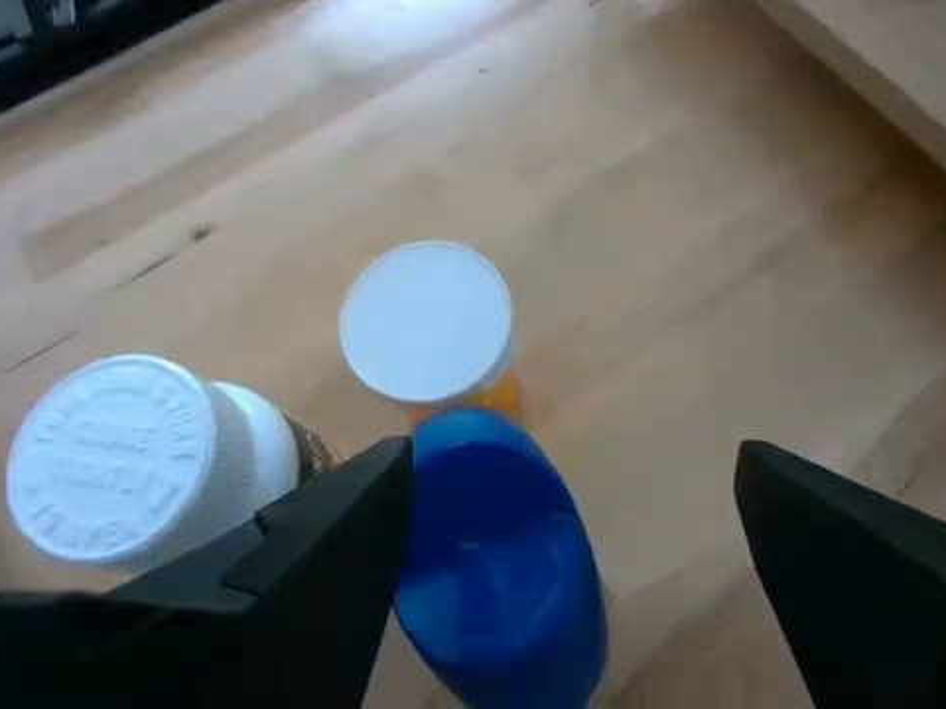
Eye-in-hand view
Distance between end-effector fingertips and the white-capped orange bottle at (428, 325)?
2.8 inches
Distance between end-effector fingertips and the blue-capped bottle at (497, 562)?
0.9 inches
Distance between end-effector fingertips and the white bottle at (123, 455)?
3.7 inches
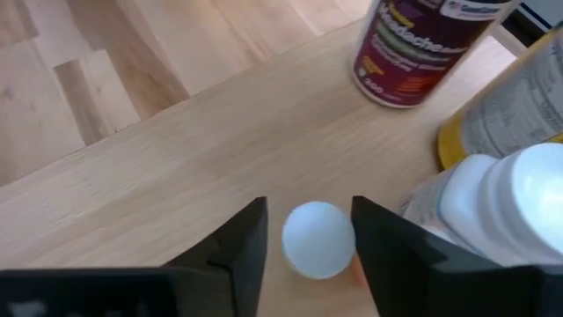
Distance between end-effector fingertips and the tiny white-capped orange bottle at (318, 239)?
0.6 inches
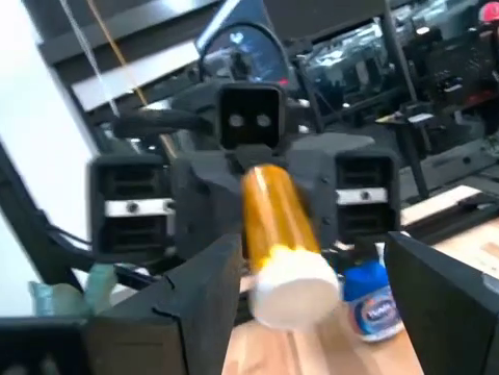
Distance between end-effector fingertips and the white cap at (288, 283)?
0.7 inches
